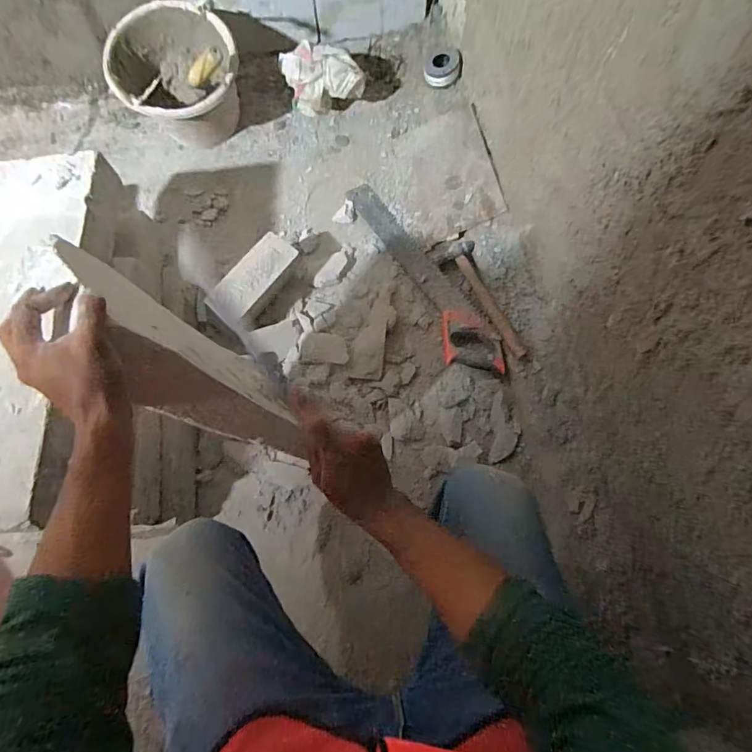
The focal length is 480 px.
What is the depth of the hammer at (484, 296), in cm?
101.2
